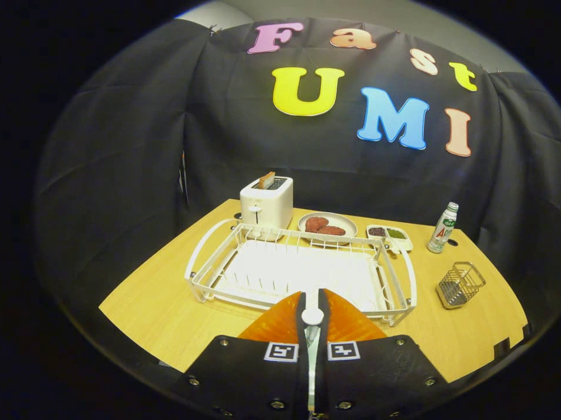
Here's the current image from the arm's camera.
**Estimate the distance between the camera and the rack at x=205, y=265. [meters] Reply in plain English.**
The depth is 0.350 metres.

**How far is point x=355, y=252 from me, looking through this camera? [meters] Reply in plain English.**
Depth: 0.501 metres.

**Can you tell how much farther the camera is from point x=419, y=237 than from point x=263, y=304? [meters] Reply in plain English.**
Just about 0.318 metres.

**Is the camera more than 0.17 metres away from point x=364, y=309?**
yes

